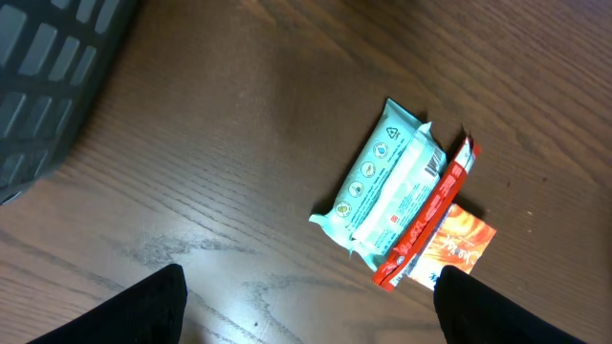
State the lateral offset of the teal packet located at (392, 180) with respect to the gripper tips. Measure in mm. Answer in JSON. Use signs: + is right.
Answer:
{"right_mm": 69}
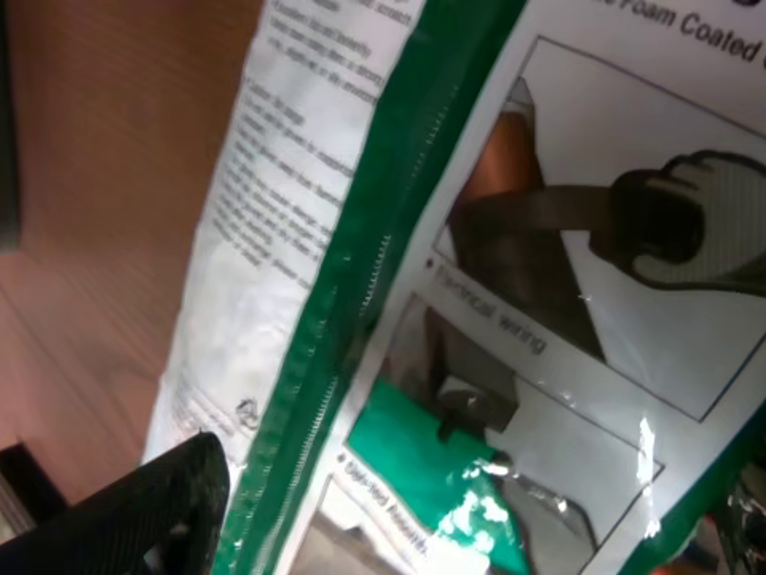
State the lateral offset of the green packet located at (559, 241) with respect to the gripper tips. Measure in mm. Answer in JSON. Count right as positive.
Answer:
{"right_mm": 16}
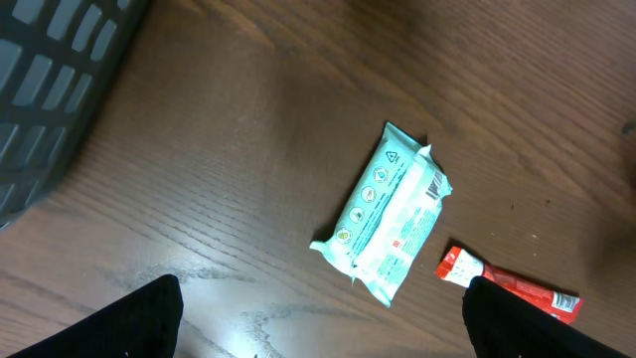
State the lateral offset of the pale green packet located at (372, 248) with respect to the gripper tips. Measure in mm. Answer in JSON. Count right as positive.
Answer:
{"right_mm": 42}
